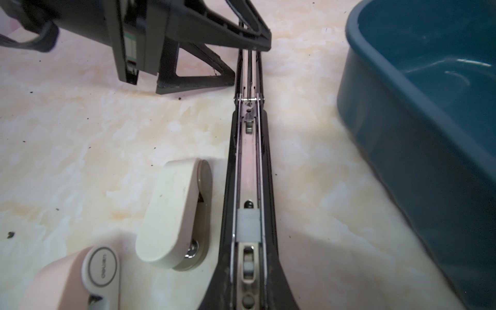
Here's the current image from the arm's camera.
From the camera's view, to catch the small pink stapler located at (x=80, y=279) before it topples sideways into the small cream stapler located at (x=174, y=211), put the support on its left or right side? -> Right
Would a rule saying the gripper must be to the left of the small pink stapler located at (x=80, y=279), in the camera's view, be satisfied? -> No
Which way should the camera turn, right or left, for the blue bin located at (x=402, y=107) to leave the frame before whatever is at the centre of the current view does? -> Left
